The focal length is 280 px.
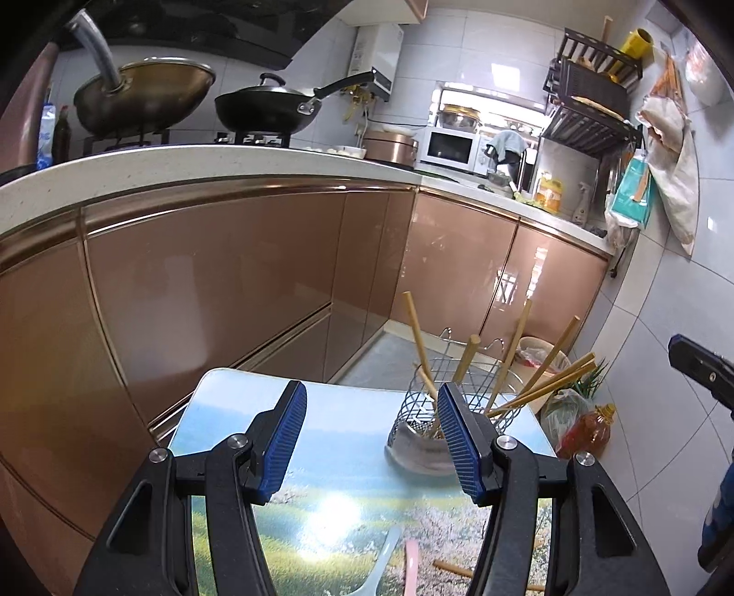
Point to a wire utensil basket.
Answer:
(423,452)

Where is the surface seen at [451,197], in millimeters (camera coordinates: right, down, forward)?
(327, -474, 1071)

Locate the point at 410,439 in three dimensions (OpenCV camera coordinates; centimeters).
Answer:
(4.4, 14.7, 30.2)

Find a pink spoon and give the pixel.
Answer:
(411,569)

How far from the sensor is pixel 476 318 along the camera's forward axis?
1226 mm

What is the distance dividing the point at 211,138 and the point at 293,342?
76.1 centimetres

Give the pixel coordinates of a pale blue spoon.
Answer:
[382, 563]

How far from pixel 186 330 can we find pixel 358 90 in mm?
1501

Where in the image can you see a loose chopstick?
(451, 569)

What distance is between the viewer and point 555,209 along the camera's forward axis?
4.111ft

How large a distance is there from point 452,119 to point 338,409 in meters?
1.71

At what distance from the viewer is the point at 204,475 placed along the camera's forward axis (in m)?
0.06

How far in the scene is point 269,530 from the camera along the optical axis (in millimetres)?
223

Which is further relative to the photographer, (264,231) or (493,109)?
(493,109)

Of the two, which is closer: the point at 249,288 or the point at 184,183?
the point at 184,183

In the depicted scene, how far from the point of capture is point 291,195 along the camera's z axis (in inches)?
18.16

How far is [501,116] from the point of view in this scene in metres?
1.32

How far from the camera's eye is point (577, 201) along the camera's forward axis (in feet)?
3.90

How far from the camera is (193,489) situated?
5.8cm

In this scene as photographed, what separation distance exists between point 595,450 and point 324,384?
0.94 meters

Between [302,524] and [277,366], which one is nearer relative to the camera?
[302,524]
